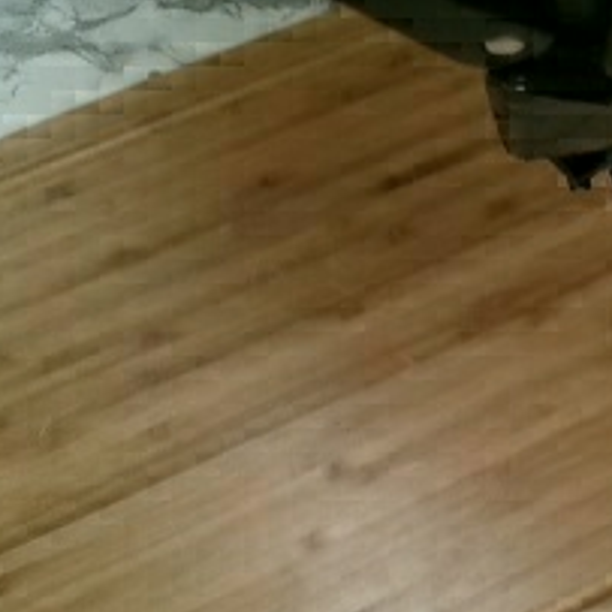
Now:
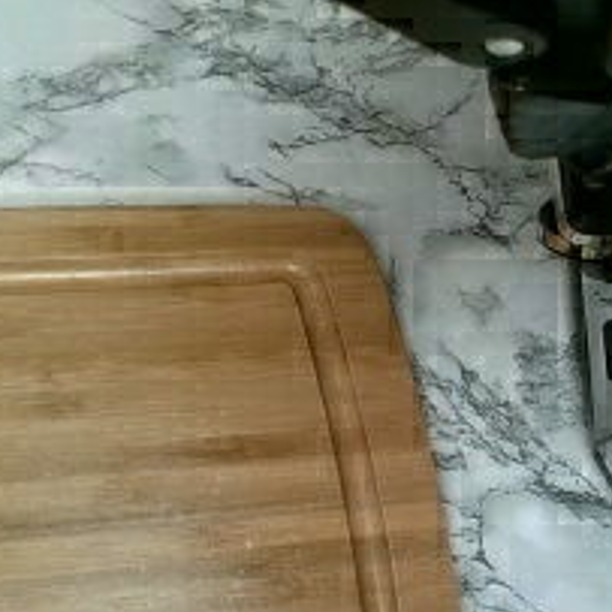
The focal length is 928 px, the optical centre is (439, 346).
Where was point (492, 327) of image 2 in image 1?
out of view
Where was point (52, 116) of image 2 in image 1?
out of view
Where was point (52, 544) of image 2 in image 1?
[490, 155]
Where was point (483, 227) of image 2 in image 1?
out of view
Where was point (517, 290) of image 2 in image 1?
out of view
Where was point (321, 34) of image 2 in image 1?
out of view
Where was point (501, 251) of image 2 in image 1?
out of view
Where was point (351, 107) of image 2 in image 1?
out of view
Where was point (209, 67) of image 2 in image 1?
out of view
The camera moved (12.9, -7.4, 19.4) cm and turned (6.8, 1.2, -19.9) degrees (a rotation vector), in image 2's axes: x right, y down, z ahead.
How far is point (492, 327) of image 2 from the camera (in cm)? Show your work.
Match in image 1: out of view, so can't triangulate
Depth by eye ≈ 28.6 cm
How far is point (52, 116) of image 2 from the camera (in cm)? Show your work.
Match in image 1: out of view, so can't triangulate
Depth by eye ≈ 27.4 cm
